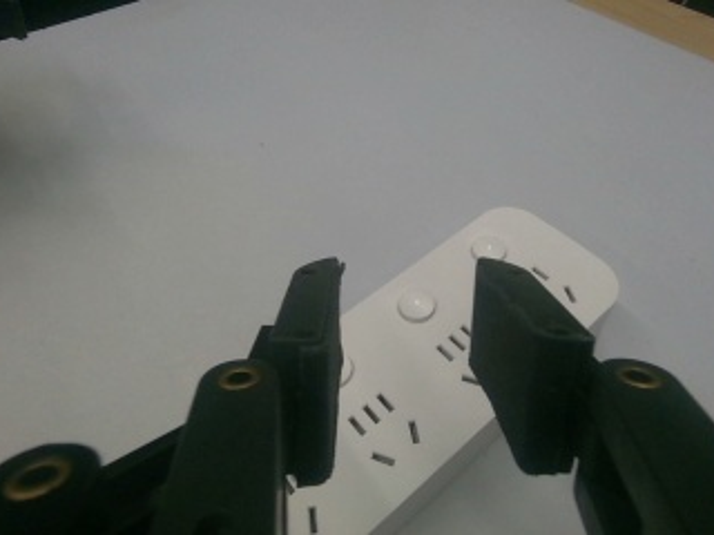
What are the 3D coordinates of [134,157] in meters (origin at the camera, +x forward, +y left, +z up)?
(0.317, 0.146, 0.073)

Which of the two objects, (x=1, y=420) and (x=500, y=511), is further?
(x=1, y=420)

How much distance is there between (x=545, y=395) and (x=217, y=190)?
0.253 metres

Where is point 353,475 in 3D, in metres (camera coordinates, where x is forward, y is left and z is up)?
(0.156, 0.001, -0.067)

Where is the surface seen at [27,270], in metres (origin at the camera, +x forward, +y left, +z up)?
(0.261, 0.179, -0.002)

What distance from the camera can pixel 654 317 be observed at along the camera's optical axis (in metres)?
0.220

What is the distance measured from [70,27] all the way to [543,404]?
1.722ft

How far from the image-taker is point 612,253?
9.63 inches

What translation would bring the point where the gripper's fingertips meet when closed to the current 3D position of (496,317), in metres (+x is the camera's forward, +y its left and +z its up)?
(-0.022, -0.018, -0.003)

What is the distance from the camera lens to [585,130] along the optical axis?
0.303 m

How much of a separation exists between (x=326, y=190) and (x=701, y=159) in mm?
218

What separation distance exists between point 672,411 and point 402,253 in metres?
0.193

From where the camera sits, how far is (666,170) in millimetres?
278

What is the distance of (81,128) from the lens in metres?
0.341

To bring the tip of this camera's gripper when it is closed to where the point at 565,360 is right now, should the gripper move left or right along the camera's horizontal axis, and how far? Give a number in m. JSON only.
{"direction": "right", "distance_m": 0.024}

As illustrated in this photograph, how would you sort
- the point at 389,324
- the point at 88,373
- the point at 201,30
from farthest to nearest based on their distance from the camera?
the point at 201,30
the point at 88,373
the point at 389,324

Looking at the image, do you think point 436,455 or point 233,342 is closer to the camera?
point 436,455

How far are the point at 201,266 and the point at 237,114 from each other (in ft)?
0.440

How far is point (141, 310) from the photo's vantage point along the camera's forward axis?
24.0 centimetres

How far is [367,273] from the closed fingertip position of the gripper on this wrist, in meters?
0.134

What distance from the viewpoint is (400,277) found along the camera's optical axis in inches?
7.98

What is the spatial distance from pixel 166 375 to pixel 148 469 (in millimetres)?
166

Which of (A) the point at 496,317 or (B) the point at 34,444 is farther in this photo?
(B) the point at 34,444

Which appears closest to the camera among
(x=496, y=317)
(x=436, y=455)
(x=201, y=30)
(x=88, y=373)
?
(x=496, y=317)

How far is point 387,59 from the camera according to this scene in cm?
36.9

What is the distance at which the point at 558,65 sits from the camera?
34.8cm

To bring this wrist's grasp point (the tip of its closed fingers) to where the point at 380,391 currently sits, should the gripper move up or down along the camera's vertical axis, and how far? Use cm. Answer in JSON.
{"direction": "down", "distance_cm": 3.8}
